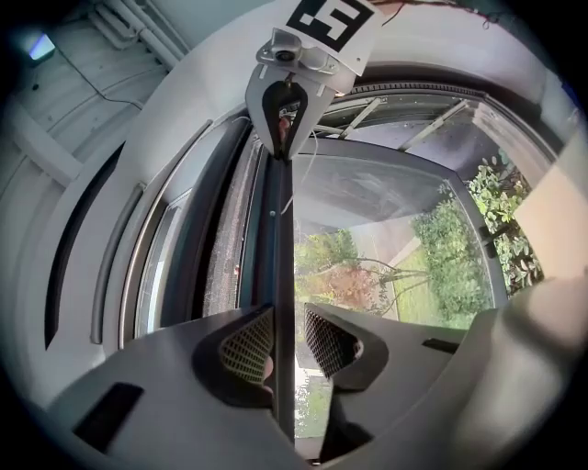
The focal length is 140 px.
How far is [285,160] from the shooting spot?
167 mm

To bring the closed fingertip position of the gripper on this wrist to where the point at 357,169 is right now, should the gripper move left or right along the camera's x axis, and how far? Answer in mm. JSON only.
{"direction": "right", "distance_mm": 201}

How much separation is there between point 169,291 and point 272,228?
0.127m

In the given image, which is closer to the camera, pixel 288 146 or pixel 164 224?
pixel 288 146

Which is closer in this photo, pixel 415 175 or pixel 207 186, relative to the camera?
pixel 207 186

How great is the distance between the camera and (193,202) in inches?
6.28

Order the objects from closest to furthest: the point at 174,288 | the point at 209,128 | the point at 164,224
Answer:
the point at 174,288 < the point at 209,128 < the point at 164,224

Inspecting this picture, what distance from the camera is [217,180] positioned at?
184 millimetres

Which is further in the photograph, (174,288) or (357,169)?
(357,169)

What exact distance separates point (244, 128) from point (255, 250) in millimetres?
306

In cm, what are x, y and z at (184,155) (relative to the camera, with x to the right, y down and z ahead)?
(-23.4, -17.0, 23.0)

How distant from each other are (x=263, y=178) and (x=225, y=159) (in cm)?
11.5

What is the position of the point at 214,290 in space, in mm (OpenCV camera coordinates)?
(-81, 58, 126)

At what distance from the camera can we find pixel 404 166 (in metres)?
0.384

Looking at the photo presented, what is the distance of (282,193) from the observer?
0.147 m

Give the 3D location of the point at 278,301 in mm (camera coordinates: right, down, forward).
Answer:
(-12, 56, 108)

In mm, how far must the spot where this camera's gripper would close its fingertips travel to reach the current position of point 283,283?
21

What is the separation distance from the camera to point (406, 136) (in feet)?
1.052

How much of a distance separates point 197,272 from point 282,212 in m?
0.112

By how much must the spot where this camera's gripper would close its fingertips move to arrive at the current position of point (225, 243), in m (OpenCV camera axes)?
(-0.084, -0.043, 0.037)

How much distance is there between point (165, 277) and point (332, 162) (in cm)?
46.6

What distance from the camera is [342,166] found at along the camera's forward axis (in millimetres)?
401

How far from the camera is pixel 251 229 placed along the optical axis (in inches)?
5.30

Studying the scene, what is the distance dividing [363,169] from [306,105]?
0.360 metres

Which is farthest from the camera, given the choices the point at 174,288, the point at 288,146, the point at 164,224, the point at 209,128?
the point at 164,224

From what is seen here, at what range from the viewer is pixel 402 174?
15.75 inches
